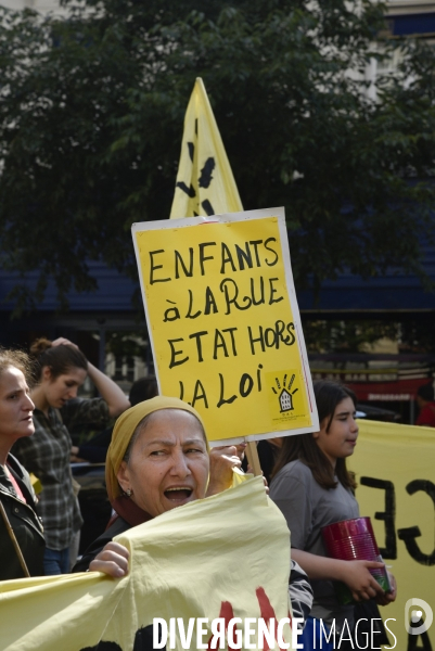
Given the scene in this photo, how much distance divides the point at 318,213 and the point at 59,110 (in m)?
3.52

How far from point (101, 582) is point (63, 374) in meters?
3.10

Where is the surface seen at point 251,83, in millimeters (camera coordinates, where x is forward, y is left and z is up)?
(10711, -383, 2765)

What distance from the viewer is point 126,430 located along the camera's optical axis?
2547 mm

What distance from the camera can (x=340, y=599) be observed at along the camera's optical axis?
3617mm

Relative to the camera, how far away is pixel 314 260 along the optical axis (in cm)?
1141

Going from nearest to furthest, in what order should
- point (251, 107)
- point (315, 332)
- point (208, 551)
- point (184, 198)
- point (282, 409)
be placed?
point (208, 551) < point (282, 409) < point (184, 198) < point (251, 107) < point (315, 332)

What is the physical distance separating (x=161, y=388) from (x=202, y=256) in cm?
52

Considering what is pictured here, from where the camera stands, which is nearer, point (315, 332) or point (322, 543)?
point (322, 543)

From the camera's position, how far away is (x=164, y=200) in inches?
461

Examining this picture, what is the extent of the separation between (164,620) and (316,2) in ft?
37.0

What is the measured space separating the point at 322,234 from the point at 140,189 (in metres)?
2.47

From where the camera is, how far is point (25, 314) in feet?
53.9

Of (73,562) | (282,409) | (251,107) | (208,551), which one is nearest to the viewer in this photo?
(208,551)

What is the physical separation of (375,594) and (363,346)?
11.3 metres

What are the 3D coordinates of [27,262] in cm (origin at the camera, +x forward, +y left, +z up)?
(1266, 256, 86)

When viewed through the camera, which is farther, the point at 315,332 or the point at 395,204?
the point at 315,332

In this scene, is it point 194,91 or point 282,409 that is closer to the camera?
point 282,409

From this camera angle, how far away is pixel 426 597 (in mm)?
4504

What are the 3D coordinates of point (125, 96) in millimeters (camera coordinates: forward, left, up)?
(11570, 1136, 2826)

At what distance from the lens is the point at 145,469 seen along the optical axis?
96.9 inches

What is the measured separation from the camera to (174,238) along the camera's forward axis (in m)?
3.51

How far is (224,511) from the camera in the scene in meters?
2.43
